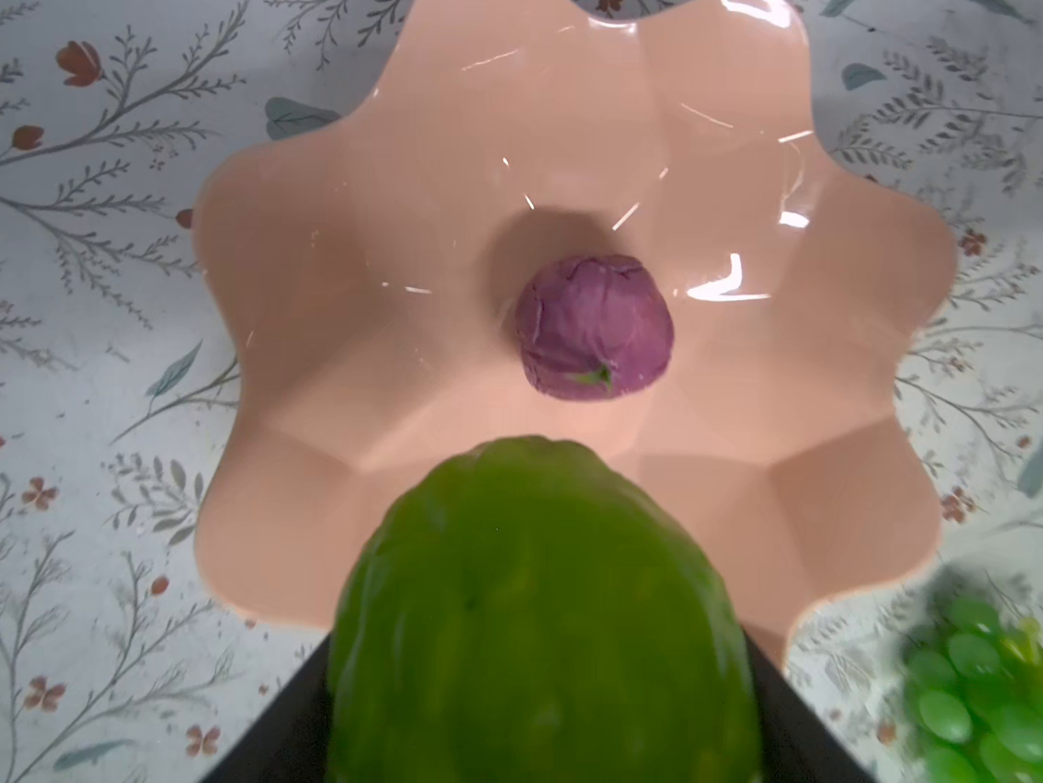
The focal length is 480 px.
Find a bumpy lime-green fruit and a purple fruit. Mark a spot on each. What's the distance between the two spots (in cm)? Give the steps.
Bumpy lime-green fruit: at (538, 636), depth ≈ 6.0 cm
Purple fruit: at (594, 323), depth ≈ 15.8 cm
Gap across the image ≈ 4.7 cm
Depth gap = 15.8 - 6.0 = 9.8 cm
Total distance = √(gap across the image² + depth gap²) = √(4.7² + 9.8²) = 10.9 cm
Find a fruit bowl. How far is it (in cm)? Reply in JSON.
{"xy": [547, 133], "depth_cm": 17.9}
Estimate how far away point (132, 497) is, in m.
0.192
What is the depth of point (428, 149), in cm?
16.6
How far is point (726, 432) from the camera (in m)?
0.209
